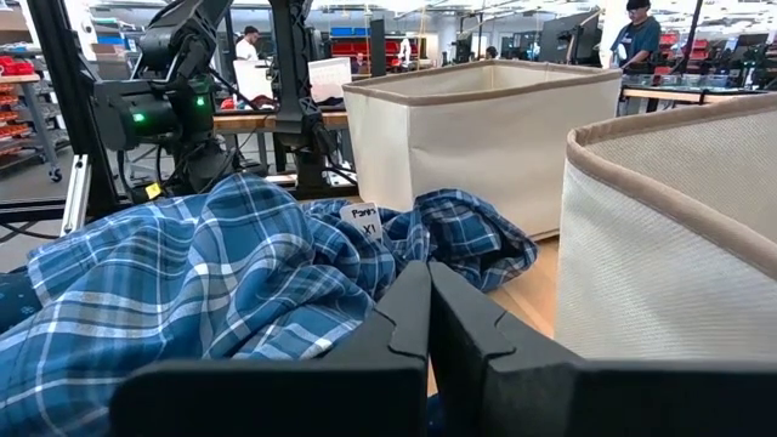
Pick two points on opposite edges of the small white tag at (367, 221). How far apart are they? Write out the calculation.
Real span ≈ 3.0 cm
Endpoints: (346, 221), (380, 221)
Span in pixels = 380 - 346 = 34 px
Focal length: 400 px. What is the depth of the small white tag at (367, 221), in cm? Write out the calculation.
Distance = focal length × real span / span in pixels = 400 × 3.0 / 34 = 35.3 cm
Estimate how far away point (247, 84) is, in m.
2.731
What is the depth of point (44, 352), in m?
0.142
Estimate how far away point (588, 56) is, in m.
3.674
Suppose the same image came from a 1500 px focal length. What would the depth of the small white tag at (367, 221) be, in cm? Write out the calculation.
Distance = focal length × real span / span in pixels = 1500 × 3.0 / 34 = 132.4 cm
